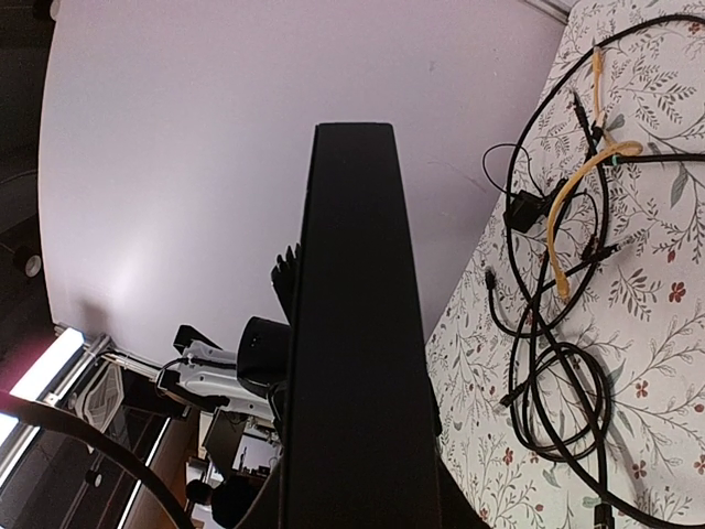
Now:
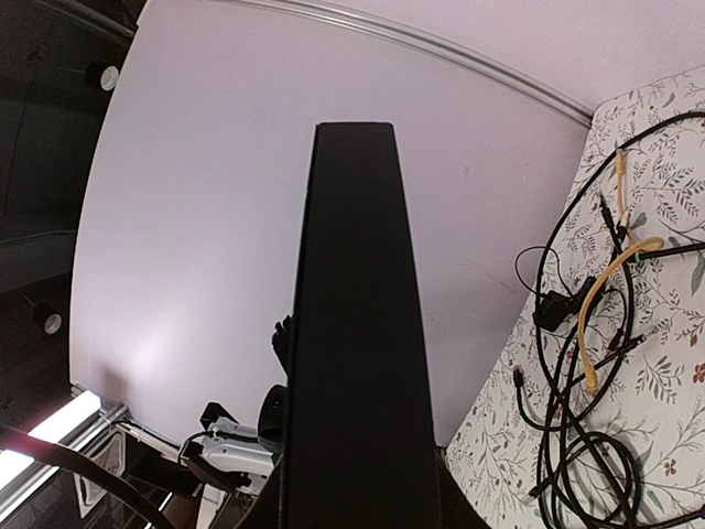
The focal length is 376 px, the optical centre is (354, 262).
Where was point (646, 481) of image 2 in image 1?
[616, 400]
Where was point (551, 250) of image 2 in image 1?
[522, 149]
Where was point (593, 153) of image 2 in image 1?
[569, 50]
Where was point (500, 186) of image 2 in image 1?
[469, 81]
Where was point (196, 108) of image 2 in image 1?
[142, 24]
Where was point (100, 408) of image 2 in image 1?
[84, 342]
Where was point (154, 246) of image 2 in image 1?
[114, 170]
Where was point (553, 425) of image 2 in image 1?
[524, 332]
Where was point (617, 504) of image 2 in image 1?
[587, 421]
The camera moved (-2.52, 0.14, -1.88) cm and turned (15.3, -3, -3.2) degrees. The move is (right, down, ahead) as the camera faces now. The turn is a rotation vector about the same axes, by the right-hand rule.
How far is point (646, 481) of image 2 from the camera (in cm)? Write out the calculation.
In image 1: (616, 400)
Lens distortion: too large to triangulate
Estimated depth ≈ 21.0 cm
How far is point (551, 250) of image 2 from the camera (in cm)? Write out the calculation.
In image 1: (522, 149)
Lens distortion: too large to triangulate
Estimated depth ≈ 57.0 cm
